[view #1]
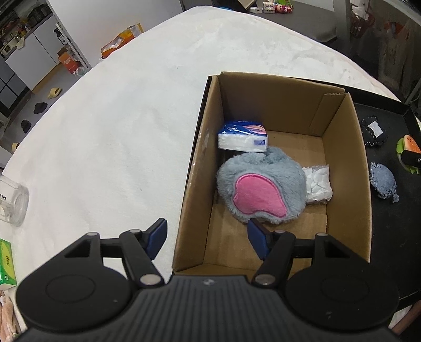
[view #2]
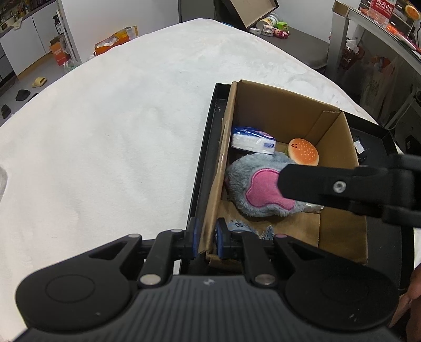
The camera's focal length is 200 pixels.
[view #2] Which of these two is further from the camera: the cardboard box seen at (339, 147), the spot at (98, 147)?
The spot at (98, 147) sits farther back.
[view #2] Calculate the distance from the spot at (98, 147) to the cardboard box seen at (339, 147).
Around 14.5 inches.
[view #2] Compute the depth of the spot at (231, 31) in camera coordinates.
Looks like 20.3 inches.
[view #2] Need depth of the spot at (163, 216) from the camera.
About 9.6 inches.
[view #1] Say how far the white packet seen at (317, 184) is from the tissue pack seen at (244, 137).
Straight line: 3.8 inches.
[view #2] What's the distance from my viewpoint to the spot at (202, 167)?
Roughly 10.5 inches from the viewpoint.
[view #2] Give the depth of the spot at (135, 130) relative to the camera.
12.3 inches, roughly.
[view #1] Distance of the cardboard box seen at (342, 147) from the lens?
That's 7.0 inches.
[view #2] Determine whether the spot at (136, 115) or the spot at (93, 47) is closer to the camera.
The spot at (136, 115) is closest.
